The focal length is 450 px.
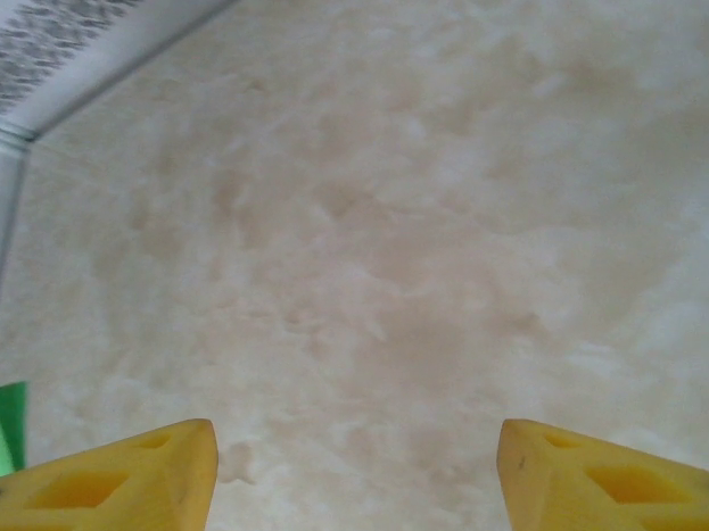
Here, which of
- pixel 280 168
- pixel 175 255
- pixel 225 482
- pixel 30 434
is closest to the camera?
pixel 225 482

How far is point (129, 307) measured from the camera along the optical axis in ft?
1.42

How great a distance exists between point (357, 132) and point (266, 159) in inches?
3.52

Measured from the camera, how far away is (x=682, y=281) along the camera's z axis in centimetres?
19.0

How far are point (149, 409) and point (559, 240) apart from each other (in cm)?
34.4

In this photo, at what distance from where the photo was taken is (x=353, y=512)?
0.25 metres

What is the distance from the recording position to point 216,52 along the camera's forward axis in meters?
0.45

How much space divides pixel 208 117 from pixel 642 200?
37.0 cm

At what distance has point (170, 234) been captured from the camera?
421mm

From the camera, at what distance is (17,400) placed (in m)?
0.27

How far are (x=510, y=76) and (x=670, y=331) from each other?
0.530 ft

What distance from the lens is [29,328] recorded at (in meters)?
0.55

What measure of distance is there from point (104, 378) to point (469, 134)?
0.40 m

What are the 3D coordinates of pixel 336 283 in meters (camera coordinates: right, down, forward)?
(-0.012, 0.012, 0.296)

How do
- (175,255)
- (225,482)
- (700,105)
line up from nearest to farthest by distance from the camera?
1. (700,105)
2. (225,482)
3. (175,255)

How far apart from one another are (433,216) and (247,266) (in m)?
0.16

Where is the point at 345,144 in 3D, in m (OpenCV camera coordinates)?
(-0.007, -0.086, 0.320)

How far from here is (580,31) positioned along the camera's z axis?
0.24 m

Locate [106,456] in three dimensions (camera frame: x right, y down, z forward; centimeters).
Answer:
(-4.1, 3.1, 7.2)

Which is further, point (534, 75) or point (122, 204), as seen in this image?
point (122, 204)

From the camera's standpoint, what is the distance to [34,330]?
0.54m

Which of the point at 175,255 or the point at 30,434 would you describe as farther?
the point at 30,434

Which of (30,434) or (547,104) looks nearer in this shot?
(547,104)
